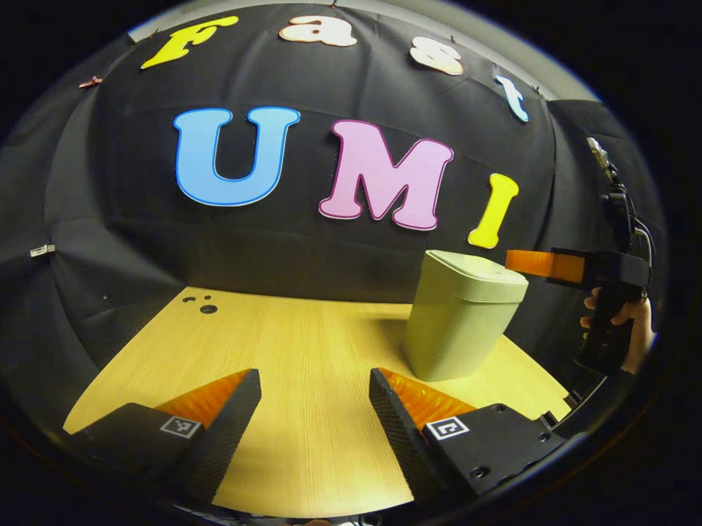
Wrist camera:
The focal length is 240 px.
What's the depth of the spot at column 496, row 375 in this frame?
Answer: roughly 19.3 in
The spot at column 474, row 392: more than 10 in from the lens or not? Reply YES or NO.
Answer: YES
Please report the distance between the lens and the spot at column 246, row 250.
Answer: roughly 24.4 in
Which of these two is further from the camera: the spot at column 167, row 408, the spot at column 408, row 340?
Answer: the spot at column 408, row 340
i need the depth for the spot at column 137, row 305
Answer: roughly 21.5 in
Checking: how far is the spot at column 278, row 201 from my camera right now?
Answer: roughly 22.3 in
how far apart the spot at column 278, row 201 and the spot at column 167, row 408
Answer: roughly 22.7 in
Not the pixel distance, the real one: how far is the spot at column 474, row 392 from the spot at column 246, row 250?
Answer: roughly 29.5 in
